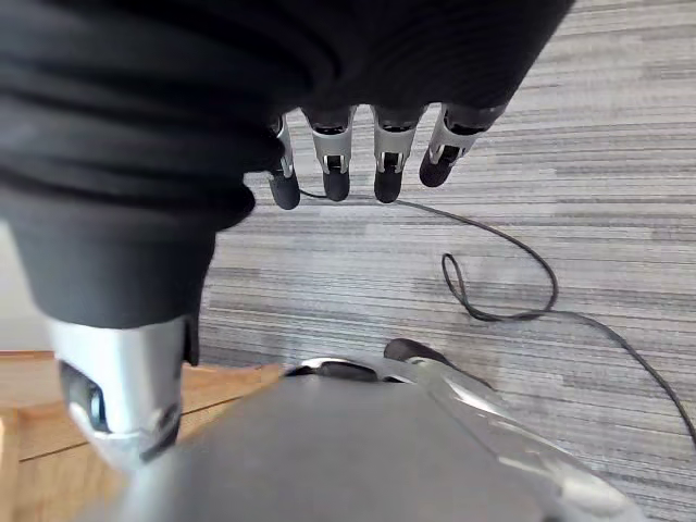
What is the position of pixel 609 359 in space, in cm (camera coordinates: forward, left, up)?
(48.6, -40.1, -12.6)

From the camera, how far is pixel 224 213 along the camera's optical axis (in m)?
0.066

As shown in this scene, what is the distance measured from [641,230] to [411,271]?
1.166 feet

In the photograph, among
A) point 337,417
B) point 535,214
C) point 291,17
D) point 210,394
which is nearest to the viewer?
point 291,17

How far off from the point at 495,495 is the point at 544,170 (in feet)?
2.044

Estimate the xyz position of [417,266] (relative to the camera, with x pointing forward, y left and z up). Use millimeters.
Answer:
(600, -142, 13)

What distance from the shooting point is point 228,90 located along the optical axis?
5.1cm

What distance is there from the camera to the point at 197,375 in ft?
1.563

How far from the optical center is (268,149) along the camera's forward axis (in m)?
0.066

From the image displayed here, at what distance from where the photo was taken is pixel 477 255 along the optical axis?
0.572 m

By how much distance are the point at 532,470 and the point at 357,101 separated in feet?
0.433

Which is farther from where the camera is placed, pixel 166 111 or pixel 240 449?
pixel 240 449

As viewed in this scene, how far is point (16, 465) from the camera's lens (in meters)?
0.218

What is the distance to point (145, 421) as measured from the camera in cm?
7.3

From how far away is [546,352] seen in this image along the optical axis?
512 mm

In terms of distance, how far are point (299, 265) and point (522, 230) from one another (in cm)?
41.2

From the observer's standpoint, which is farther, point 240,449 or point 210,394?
point 210,394

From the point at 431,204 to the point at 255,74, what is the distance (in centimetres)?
60.1

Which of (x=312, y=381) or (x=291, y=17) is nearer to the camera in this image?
(x=291, y=17)

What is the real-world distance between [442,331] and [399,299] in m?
0.090

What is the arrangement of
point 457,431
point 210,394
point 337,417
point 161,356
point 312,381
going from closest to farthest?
1. point 161,356
2. point 457,431
3. point 337,417
4. point 312,381
5. point 210,394

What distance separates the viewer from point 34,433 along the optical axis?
230mm

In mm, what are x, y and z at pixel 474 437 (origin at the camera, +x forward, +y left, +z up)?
(115, -47, -57)
